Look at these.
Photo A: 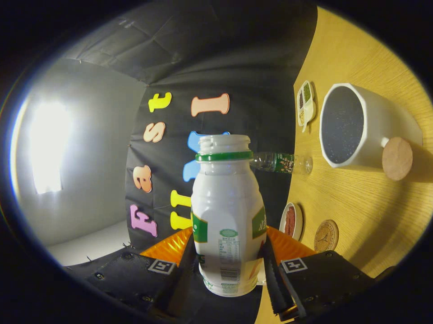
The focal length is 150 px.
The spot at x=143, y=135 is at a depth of 105.1 cm.
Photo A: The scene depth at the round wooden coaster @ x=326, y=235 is 19.5 cm.
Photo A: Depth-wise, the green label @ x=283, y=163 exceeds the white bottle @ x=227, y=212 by 28.8 cm.
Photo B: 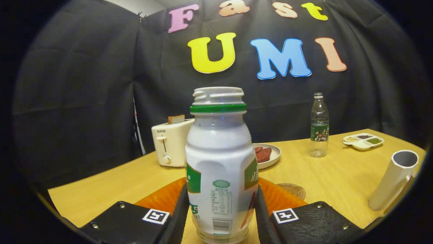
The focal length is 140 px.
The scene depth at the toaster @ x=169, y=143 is 41.8 cm.
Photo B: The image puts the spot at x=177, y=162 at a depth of 42.7 cm.
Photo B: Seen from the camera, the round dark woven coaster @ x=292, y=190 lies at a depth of 21.9 cm.
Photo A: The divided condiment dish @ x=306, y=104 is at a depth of 38.5 cm.
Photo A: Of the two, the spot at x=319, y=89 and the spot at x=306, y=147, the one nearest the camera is the spot at x=319, y=89.
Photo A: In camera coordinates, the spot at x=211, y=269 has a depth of 8.5 cm.
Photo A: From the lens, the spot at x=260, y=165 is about 39.8 cm away.
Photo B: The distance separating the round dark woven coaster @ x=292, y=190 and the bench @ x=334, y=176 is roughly 13.6 cm.
